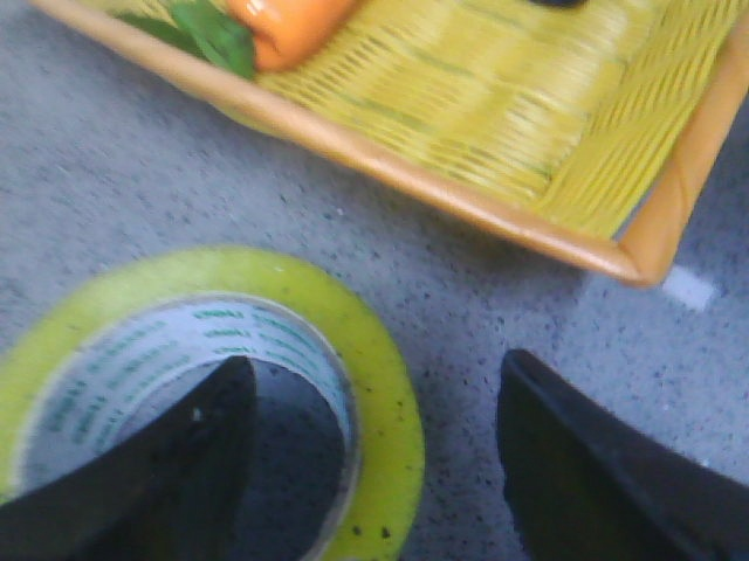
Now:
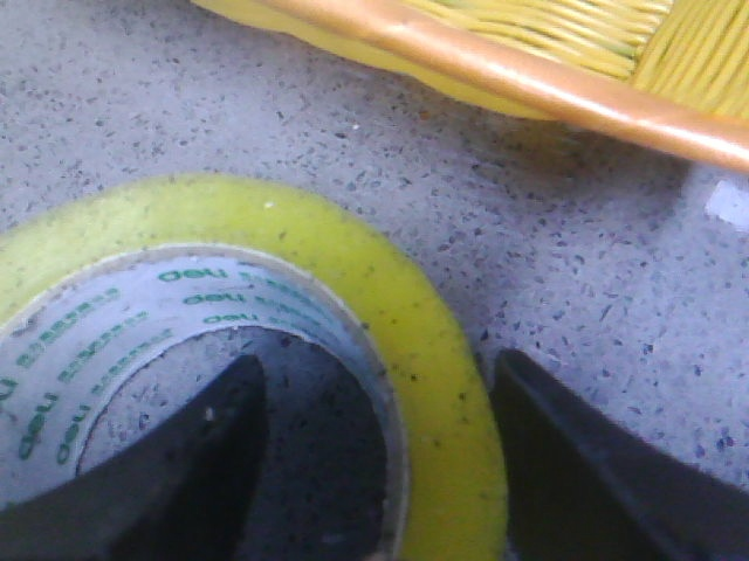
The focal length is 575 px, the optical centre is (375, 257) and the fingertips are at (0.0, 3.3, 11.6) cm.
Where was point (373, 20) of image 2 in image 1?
[357, 155]
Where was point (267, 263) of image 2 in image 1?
[273, 308]
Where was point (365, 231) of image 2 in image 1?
[343, 291]
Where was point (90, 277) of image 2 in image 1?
[150, 312]
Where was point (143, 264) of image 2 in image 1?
[187, 305]
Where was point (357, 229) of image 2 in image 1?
[337, 289]
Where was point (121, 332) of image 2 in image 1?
[156, 355]
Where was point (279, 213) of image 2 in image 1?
[284, 275]
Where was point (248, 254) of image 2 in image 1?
[261, 301]
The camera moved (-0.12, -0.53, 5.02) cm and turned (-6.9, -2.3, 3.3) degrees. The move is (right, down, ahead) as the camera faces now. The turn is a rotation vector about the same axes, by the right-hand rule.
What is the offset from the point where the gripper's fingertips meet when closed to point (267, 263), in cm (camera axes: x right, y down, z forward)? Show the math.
In image 1: (273, 308)
Lens distortion: small
Without the rotation = (273, 308) rotated by (6.9, 2.3, -3.3) degrees = (298, 244)
Parallax in x = 298 - 267 = 31 px
Pixels from centre = 298 - 375 = -77 px
Depth = (focal length * move right - pixels from centre * move ahead) / parallax = (575 * (-0.12) - (-77) * 5.02) / 31 = (-69 - (-386.54)) / 31 = 317.54 / 31 = 10.2 cm
Right of the camera = (x - centre x) * depth / focal length = (267 - 375) * 10.2 / 575 = -1.9 cm
Down from the camera = (y - centre y) * depth / focal length = (263 - 257) * 10.2 / 575 = 0.1 cm
From the fingertips = (right, down, depth) - fingertips = (-1.9, 0.1, 10.2) - (0.0, 3.3, 11.6) = (-1.9, -3.2, -1.4) cm
If I closed now, would that point be between the fingertips? no
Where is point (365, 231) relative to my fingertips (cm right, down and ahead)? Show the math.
In image 1: (343, 291)
Lens distortion: small
Without the rotation = (343, 291) rotated by (6.9, 2.3, -3.3) degrees = (366, 223)
Parallax in y = 223 - 231 = -8 px, too small to triangulate
Depth ≈ 10.9 cm
Right of the camera = (x - centre x) * depth / focal length = (365 - 375) * 10.9 / 575 = -0.2 cm
Down from the camera = (y - centre y) * depth / focal length = (231 - 257) * 10.9 / 575 = -0.5 cm
From the fingertips = (right, down, depth) - fingertips = (-0.2, -0.5, 10.9) - (0.0, 3.3, 11.6) = (-0.2, -3.8, -0.7) cm
If I closed now, would that point be between the fingertips? no
